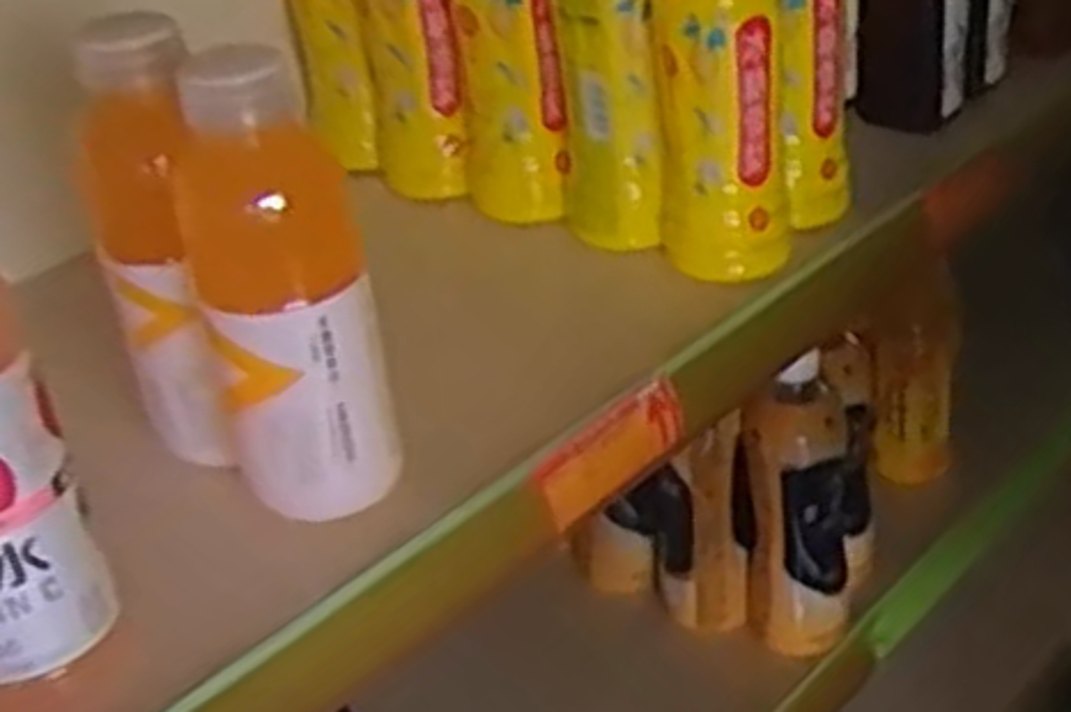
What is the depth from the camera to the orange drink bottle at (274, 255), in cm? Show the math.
Edge pixels: (216, 45), (344, 517)
Real span across the line of sight ≈ 18.8 cm
Span in pixels = √((344 − 216)² + (517 − 45)²) = 489 px
Focal length ≈ 1470 px
Depth = focal length × real span / span in pixels = 1470 × 18.8 / 489 = 56.5 cm
